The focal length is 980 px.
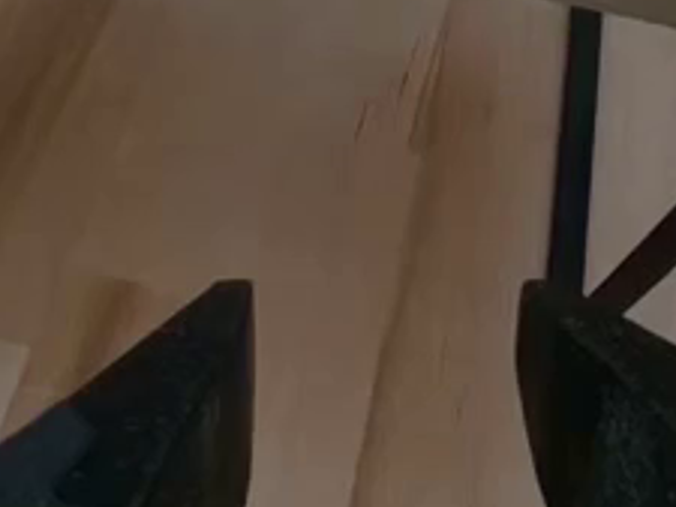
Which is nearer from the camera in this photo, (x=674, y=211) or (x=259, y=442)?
(x=674, y=211)

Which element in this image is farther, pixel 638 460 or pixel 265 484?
pixel 265 484

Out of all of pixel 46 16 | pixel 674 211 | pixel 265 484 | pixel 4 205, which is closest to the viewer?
pixel 674 211

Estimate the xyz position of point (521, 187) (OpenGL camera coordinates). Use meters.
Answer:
(0.058, 0.021, -0.309)

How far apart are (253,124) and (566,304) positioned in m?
0.221

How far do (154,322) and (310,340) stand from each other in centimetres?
4.4

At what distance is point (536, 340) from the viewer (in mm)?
101

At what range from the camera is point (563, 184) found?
31.1cm

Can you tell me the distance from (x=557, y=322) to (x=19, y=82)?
25.2 centimetres

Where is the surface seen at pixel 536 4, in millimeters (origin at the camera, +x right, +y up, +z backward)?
(71, 90, -345)

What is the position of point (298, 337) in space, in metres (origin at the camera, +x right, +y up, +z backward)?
(-0.011, -0.023, -0.278)

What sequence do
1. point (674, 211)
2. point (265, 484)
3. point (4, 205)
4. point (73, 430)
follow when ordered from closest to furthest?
point (73, 430)
point (674, 211)
point (265, 484)
point (4, 205)

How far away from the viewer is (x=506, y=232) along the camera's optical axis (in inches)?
11.82

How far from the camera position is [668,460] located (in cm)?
7.4

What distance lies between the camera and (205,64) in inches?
12.49

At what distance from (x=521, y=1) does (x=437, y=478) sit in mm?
175

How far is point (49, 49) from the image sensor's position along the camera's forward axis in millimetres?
314

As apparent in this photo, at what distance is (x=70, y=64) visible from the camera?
1.022 ft

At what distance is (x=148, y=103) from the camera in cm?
30.8

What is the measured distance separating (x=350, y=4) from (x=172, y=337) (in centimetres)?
26.4

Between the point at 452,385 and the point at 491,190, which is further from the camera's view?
the point at 491,190

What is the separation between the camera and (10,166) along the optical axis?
29.2 cm

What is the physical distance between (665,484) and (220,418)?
0.117 feet
